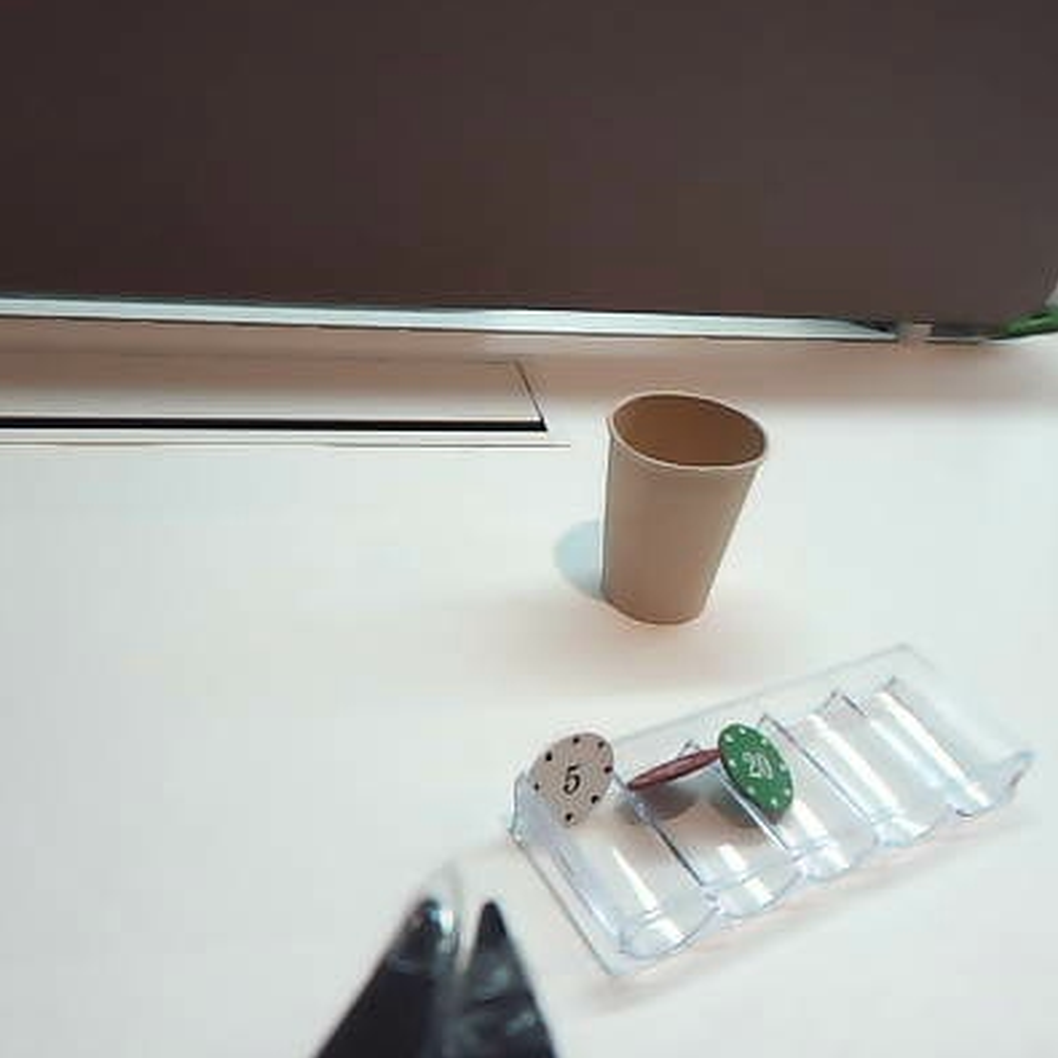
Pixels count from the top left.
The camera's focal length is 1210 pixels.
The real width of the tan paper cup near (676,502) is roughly 6.0 cm.
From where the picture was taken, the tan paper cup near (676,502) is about 53.5 cm away.
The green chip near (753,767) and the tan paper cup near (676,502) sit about 11.9 cm from each other.
